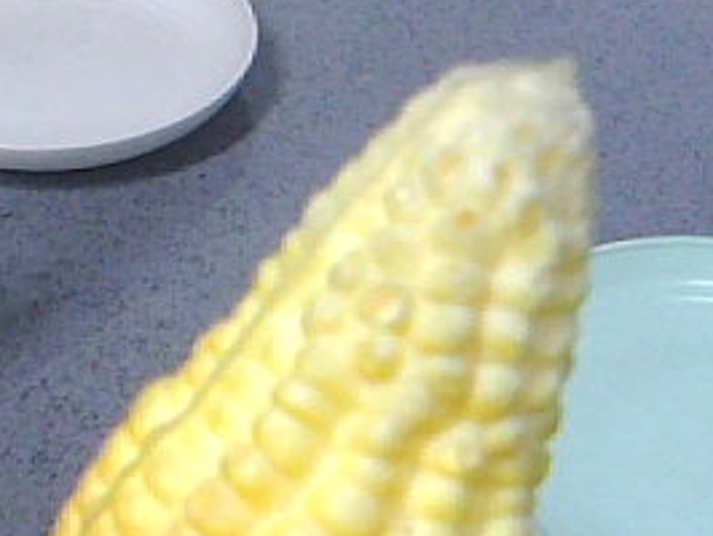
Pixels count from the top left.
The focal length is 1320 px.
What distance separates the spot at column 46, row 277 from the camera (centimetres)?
56.1 cm

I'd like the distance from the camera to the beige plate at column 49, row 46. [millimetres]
692 mm

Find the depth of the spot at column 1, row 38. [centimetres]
69.8 cm

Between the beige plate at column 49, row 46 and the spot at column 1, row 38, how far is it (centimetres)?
2.8 cm

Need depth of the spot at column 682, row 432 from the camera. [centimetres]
49.9 cm

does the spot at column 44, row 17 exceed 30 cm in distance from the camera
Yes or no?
yes

